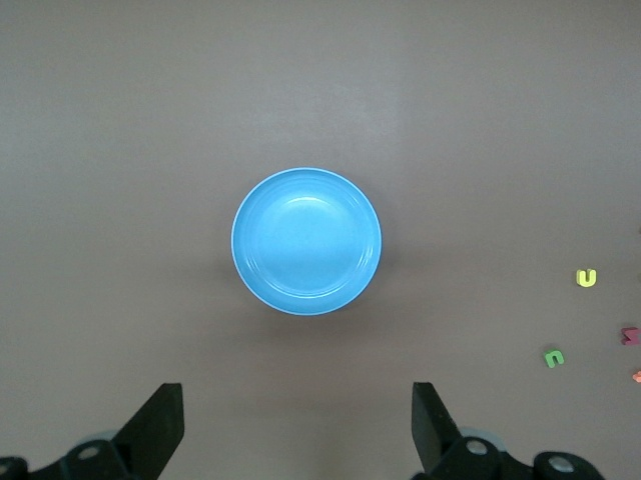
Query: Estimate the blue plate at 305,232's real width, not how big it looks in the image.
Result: The blue plate at 305,232 measures 7.7 inches across.
